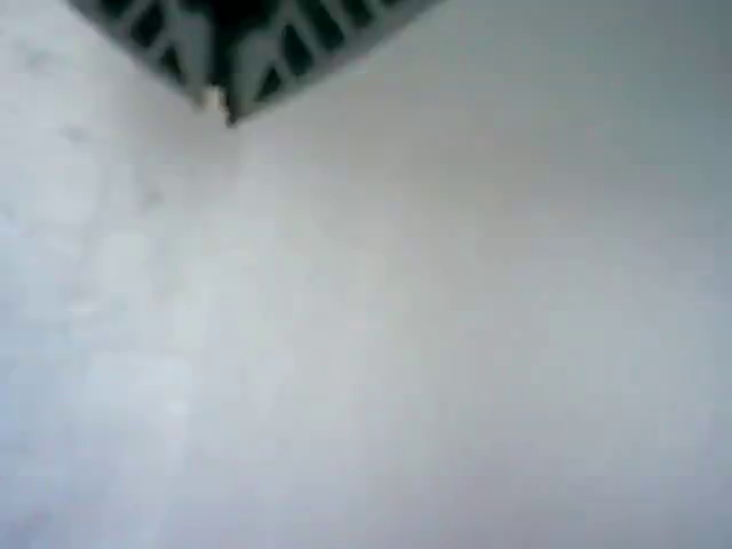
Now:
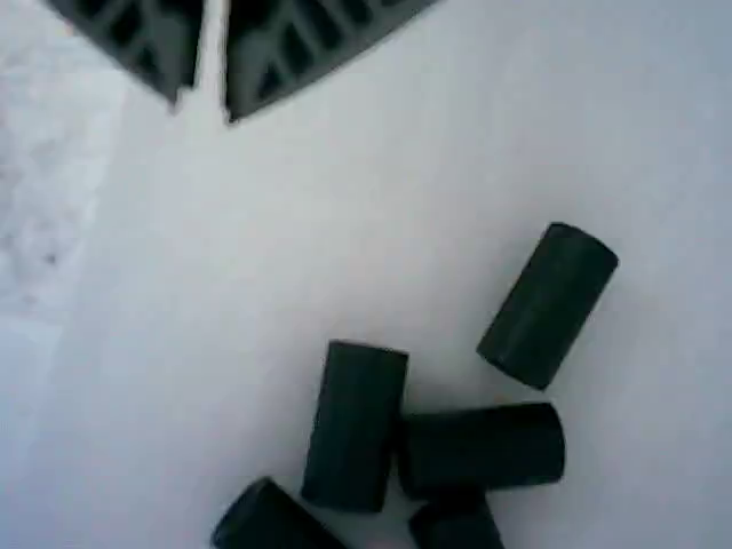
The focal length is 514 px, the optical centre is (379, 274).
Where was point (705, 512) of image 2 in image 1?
out of view
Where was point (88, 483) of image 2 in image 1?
out of view
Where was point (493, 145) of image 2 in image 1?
out of view
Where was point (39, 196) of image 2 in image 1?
out of view
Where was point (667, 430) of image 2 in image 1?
out of view
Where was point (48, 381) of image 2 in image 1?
out of view
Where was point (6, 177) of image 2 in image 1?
out of view
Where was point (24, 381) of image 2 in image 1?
out of view
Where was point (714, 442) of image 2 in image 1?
out of view
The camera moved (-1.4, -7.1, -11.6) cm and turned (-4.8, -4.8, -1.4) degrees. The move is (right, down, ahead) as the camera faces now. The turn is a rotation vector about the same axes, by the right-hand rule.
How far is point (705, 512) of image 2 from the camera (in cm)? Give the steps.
In image 1: out of view, so can't triangulate
Depth ≈ 25.5 cm
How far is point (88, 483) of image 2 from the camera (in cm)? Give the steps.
In image 1: out of view, so can't triangulate
Depth ≈ 26.5 cm
